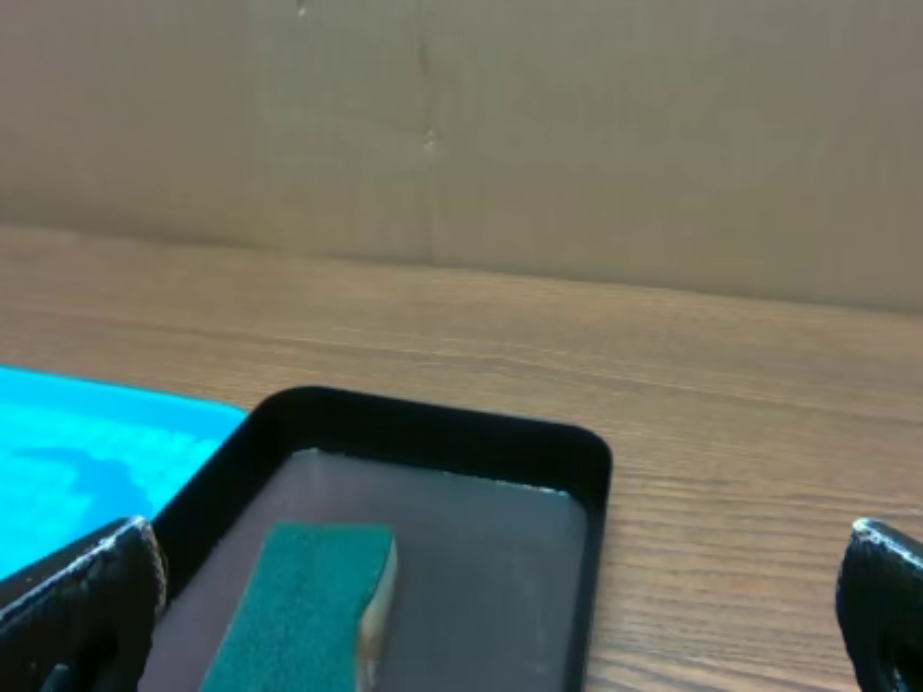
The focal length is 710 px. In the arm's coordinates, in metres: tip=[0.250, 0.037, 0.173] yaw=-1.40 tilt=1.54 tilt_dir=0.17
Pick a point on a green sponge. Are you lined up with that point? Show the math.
Green sponge: at (300, 647)
Where the gripper would land, going straight down: below the image
Gap right in the image ≈ -0.067 m
Gap up in the image ≈ 0.102 m
Image right, in the arm's axes = (cos(yaw), sin(yaw)) = (cos(-1.40), sin(-1.40)) = (0.170, -0.985)
Image up, in the arm's axes = (-sin(yaw), cos(yaw)) = (0.985, 0.170)
Move = gap right · image right + gap up · image up = -0.067 · (0.170, -0.985) + 0.102 · (0.985, 0.170) = (0.089, 0.083) m
New position = tip + move = (0.250, 0.037) + (0.089, 0.083) = (0.339, 0.120) m
Distance to move = √(0.089² + 0.083²) = 0.122 m
Lined up (within 0.02 m)? 0.122 ≥ 0.02, so no
